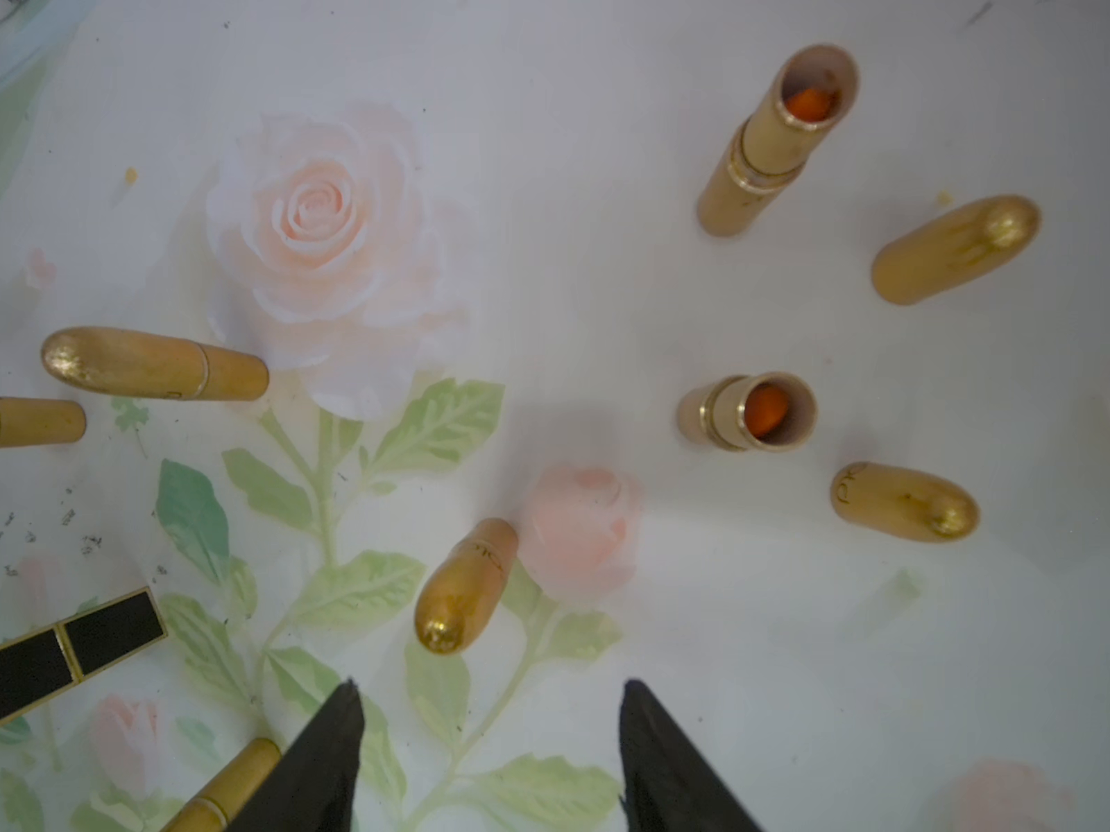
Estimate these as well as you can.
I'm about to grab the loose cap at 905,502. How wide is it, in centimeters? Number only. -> 1.8
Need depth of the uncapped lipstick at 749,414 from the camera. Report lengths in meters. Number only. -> 0.106
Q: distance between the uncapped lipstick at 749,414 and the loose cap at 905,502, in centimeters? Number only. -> 5.8
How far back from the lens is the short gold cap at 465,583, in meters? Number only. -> 0.115
